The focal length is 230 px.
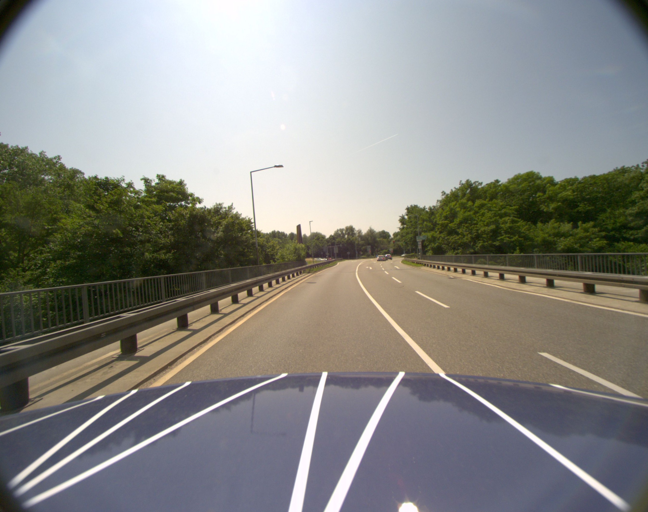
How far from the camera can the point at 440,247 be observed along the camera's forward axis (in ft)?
115

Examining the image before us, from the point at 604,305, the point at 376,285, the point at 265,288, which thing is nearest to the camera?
the point at 604,305

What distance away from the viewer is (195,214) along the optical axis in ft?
54.9

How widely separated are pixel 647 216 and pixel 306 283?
59.6 meters

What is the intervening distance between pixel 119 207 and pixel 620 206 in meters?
71.5

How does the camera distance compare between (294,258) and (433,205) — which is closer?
(294,258)

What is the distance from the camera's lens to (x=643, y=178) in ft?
130

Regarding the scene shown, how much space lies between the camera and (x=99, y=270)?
12.9 metres

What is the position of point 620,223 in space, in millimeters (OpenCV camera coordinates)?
(50005, -5943, 38606)

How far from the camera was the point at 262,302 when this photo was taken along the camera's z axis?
830 centimetres

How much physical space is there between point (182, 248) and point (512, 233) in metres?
36.8

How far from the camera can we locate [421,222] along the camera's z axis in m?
42.2

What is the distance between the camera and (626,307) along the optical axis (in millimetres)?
5558

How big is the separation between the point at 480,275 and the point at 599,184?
55194 millimetres

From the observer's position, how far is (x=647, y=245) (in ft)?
110

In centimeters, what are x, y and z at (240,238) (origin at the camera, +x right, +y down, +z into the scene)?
(-653, -156, 1741)

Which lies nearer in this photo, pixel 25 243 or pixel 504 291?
pixel 504 291

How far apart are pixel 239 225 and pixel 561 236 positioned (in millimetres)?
42620

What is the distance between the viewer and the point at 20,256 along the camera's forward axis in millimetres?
23716

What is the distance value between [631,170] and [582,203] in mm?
19393

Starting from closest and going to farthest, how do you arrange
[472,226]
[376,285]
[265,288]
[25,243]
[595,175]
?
[376,285] < [265,288] < [25,243] < [472,226] < [595,175]

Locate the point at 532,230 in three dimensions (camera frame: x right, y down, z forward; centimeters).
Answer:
(2669, -355, 2932)

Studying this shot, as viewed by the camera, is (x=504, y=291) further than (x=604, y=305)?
Yes
